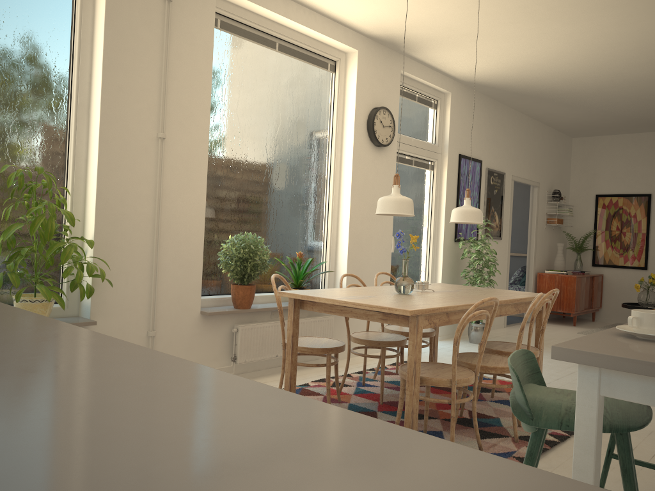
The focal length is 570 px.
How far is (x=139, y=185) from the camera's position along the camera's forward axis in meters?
3.50

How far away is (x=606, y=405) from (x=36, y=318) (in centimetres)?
143

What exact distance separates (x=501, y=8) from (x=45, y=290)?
3.74 meters

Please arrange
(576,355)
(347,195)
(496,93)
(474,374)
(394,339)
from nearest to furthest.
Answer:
(576,355) → (474,374) → (394,339) → (347,195) → (496,93)

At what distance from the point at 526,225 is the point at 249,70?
266 inches

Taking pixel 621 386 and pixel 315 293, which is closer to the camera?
pixel 621 386

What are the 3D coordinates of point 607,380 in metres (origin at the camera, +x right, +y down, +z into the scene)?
(0.60, 0.30, 1.22)

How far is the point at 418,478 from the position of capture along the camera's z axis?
0.33 meters

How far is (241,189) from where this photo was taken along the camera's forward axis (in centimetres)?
433

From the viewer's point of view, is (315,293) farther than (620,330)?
Yes

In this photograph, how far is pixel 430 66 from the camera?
230 inches

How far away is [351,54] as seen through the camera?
508 cm

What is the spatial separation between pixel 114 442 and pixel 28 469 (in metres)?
0.06

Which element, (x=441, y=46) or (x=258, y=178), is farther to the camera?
(x=441, y=46)

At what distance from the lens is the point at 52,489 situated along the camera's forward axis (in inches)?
11.7

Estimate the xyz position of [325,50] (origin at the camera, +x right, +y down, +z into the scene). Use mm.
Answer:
(-14, -1653, 4921)

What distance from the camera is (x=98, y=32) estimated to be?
3.34 meters

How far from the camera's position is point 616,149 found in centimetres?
877

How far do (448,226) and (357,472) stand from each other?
20.2ft

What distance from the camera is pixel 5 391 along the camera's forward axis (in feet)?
1.53

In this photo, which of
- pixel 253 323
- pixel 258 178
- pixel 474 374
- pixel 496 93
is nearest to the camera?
pixel 474 374

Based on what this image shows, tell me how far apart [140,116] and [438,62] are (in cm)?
336

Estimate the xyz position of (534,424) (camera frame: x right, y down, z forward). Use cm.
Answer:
(54, 48, 148)
